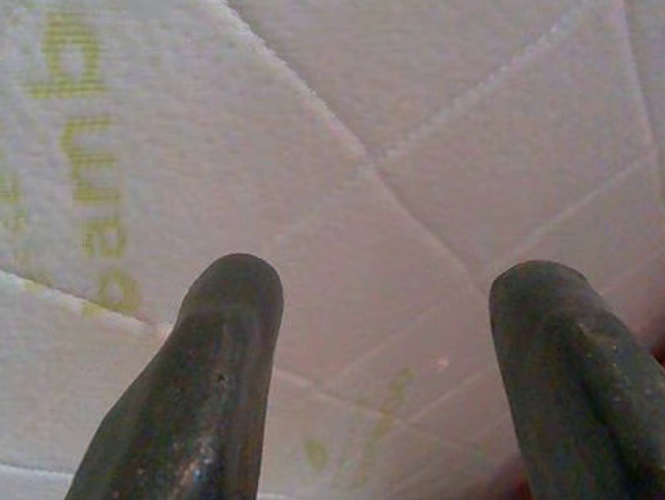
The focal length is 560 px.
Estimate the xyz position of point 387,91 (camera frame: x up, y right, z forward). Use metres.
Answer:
(0.052, 0.018, 0.184)

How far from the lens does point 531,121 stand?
8.44 inches

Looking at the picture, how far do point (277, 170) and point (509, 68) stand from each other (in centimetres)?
9.0

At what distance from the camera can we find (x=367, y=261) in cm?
24.0

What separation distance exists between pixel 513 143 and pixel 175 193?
132mm

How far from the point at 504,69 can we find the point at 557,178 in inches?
2.83

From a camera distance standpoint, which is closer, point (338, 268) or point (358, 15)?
point (358, 15)

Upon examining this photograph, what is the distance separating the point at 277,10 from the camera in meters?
0.153

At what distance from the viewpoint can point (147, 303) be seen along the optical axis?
0.213 metres

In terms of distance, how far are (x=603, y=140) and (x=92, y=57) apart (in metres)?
0.202

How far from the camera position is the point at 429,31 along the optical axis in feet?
0.568

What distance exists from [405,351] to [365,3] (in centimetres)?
19.6

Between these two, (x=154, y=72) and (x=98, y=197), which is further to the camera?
(x=98, y=197)

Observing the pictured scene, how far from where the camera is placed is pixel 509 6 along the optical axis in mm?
176

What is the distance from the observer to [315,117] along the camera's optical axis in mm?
181

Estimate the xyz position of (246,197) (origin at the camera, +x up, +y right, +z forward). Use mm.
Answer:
(18, -30, 194)

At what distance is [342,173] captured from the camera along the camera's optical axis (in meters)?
0.201

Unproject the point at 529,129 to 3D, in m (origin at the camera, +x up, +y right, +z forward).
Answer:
(0.048, 0.078, 0.217)

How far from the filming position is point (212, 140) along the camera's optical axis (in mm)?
174

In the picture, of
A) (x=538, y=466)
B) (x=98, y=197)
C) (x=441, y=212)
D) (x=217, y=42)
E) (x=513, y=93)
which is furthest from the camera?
(x=441, y=212)

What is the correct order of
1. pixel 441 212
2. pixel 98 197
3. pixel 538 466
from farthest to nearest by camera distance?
pixel 441 212 > pixel 98 197 > pixel 538 466

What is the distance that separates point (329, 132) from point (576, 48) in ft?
0.314

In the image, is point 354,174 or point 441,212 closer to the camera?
point 354,174
